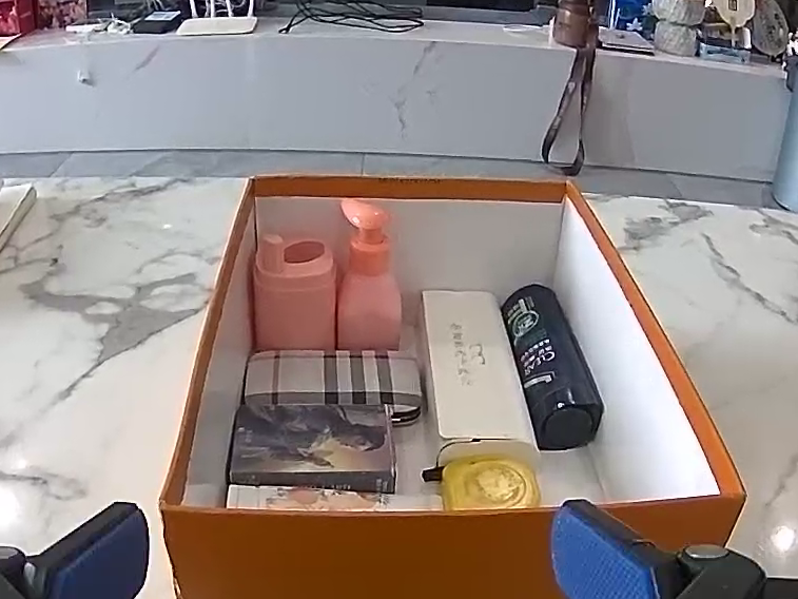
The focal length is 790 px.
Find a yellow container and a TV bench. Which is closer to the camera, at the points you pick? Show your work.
Yellow container: at (492, 482), depth ≈ 38.7 cm
TV bench: at (239, 85), depth ≈ 181.3 cm
Compare the depths: 38.7 < 181.3
Closer: yellow container
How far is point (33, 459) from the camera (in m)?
0.428
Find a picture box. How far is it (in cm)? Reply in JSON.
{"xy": [311, 450], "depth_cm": 40.3}
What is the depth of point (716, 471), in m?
0.270
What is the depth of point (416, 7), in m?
1.942
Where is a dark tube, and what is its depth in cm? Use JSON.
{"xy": [549, 367], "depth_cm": 45.0}
